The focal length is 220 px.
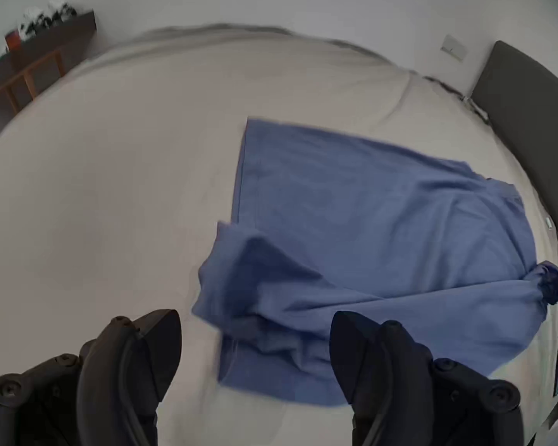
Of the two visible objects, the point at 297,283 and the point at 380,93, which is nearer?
the point at 297,283

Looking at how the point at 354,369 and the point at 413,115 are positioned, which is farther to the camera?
the point at 413,115

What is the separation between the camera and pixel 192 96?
1.090 feet

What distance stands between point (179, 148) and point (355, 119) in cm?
30.6

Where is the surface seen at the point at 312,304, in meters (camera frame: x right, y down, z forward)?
(0.031, 0.072, 0.186)

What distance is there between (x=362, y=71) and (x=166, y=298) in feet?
2.58

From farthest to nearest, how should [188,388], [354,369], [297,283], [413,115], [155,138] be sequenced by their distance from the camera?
[413,115], [155,138], [297,283], [188,388], [354,369]

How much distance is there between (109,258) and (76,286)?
0.159 feet

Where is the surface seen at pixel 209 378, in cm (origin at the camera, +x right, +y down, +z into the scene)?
(-5.0, 12.1, 13.8)

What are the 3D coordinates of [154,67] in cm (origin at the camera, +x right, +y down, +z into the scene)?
(-30.9, -40.1, 40.7)

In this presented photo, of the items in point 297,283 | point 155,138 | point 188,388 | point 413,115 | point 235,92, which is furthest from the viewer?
point 413,115

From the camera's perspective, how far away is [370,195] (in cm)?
25.8

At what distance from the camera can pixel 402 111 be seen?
444 millimetres

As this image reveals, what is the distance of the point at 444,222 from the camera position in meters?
0.26

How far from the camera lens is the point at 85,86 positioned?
13.77 inches

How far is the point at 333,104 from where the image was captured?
38.1cm

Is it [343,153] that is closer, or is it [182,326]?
[182,326]

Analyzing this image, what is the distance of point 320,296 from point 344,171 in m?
0.16

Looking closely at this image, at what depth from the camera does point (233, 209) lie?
21.9 cm

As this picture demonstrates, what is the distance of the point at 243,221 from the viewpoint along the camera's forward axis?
213 mm

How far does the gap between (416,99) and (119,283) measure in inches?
32.55

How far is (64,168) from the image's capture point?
0.698ft

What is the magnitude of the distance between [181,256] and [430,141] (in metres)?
0.51
